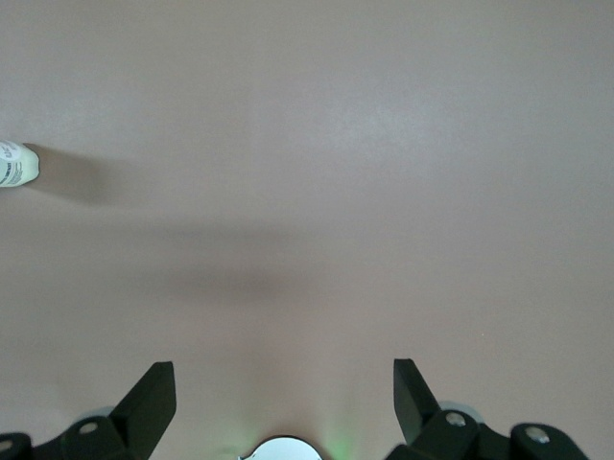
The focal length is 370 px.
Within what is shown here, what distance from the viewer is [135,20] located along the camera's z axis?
0.584m

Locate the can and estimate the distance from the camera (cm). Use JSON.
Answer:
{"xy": [16, 163], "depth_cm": 56.4}

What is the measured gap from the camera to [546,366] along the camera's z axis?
67.2 centimetres

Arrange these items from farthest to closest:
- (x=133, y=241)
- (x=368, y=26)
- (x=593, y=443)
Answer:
(x=593, y=443), (x=133, y=241), (x=368, y=26)

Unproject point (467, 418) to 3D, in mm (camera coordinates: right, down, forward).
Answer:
(45, 53, 104)

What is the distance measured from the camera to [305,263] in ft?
2.127

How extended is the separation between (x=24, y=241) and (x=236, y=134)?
1.403 feet

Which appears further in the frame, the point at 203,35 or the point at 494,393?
the point at 494,393

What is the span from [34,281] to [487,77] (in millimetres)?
857

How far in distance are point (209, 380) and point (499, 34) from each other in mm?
772

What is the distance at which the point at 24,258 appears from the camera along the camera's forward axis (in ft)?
2.162

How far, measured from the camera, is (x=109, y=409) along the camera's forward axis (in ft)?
2.327

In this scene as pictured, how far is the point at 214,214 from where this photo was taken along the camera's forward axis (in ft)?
2.089

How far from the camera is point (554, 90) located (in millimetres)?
588

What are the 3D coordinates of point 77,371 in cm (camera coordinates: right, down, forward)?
(-44.0, 26.6, 69.8)

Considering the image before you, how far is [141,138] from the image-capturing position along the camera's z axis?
0.617 metres

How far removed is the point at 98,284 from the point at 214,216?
9.87 inches

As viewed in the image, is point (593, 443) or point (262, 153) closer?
point (262, 153)
